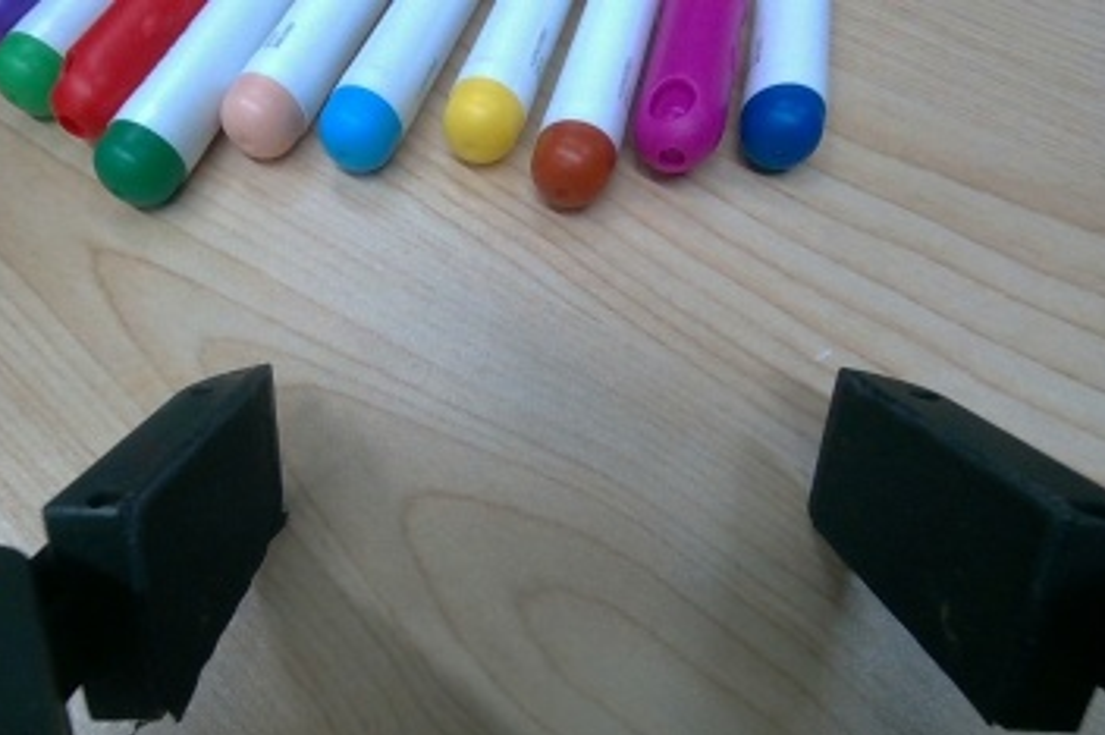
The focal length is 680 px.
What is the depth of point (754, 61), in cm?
13.1
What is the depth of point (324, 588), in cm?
9.7
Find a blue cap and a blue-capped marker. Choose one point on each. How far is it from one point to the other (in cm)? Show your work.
Blue cap: at (356, 124), depth ≈ 12.3 cm
Blue-capped marker: at (783, 117), depth ≈ 12.3 cm
Difference in the image plane ≈ 7.7 cm
Depth difference = 12.3 − 12.3 = 0.0 cm
Straight-line distance = √(difference in the image plane² + depth difference²) = √(7.7² + 0.0²) = 7.7 cm
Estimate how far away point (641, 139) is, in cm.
12.4
